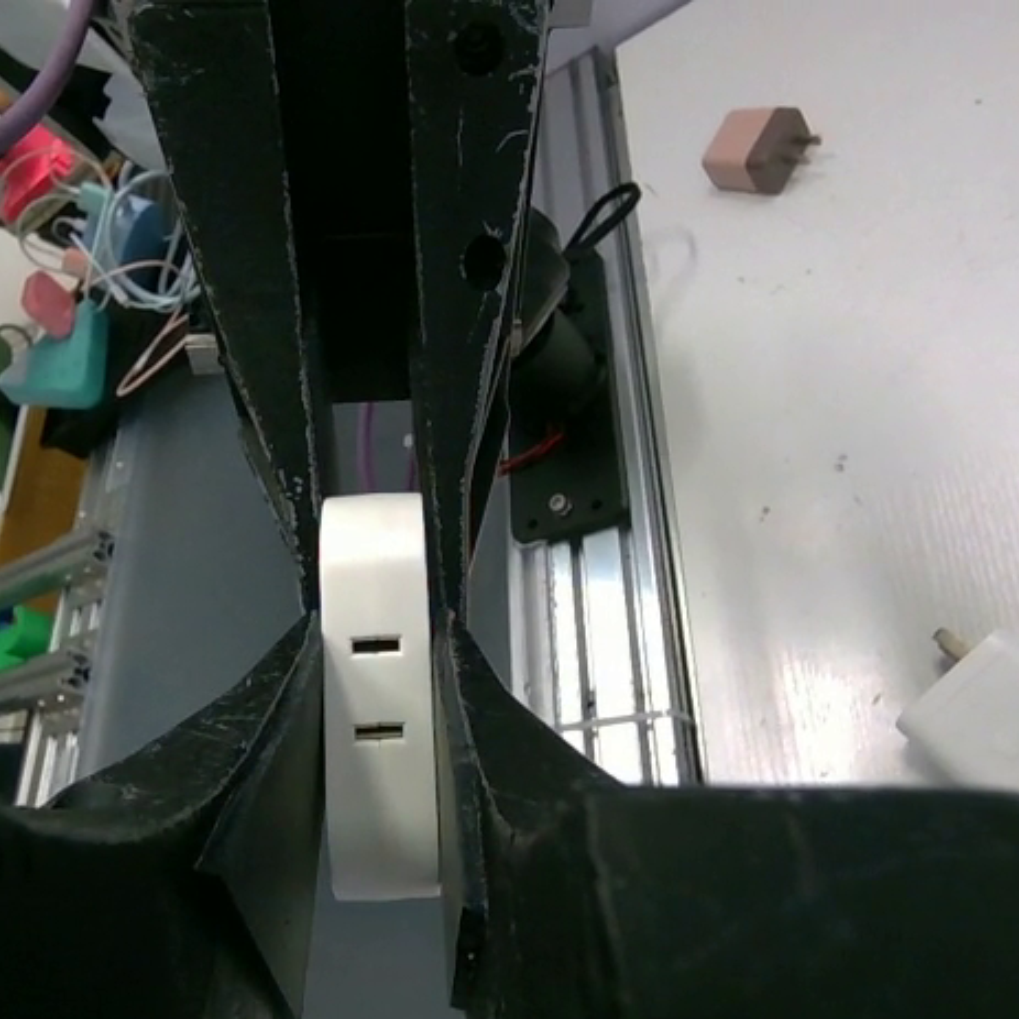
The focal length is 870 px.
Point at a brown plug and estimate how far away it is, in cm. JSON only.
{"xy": [760, 148], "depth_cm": 48.5}
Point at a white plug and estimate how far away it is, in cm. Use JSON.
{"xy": [1013, 722], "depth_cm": 30.6}
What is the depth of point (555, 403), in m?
0.499
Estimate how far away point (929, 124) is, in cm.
45.5
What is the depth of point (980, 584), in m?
0.358
